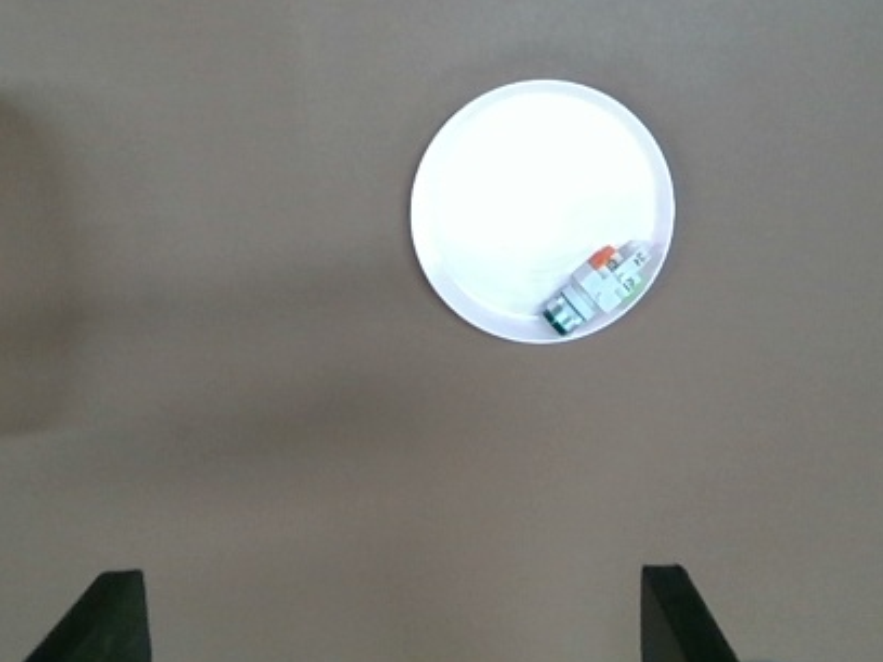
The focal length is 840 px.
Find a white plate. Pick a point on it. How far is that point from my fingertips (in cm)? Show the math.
Where the fingertips would meet: pixel (395, 583), depth ~ 16.4 cm
White plate: pixel (544, 171), depth ~ 59.2 cm
Ahead = object depth - fingertip depth = 59.2 - 16.4 = 42.8 cm
Right of the fingertips ~ 7.7 cm
Down from the fingertips ~ -13.5 cm
Straight-line distance = sqrt(ahead**2 + right**2 + down**2) = sqrt(42.8**2 + 7.7**2 + (-13.5)**2) = 45.5 cm
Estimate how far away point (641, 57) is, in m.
0.583
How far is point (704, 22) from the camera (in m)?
0.579
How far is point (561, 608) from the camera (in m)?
0.656
